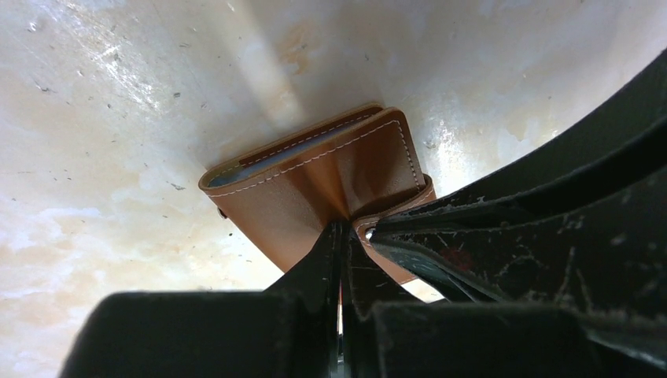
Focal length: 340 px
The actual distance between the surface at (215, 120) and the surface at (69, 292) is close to 0.126 m.
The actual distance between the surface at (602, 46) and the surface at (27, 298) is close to 0.274 m.
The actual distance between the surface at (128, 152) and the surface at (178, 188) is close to 0.023 m.
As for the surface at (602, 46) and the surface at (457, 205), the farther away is the surface at (602, 46).
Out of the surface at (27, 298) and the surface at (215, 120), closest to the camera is the surface at (215, 120).
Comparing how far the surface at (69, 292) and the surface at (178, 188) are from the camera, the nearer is the surface at (178, 188).
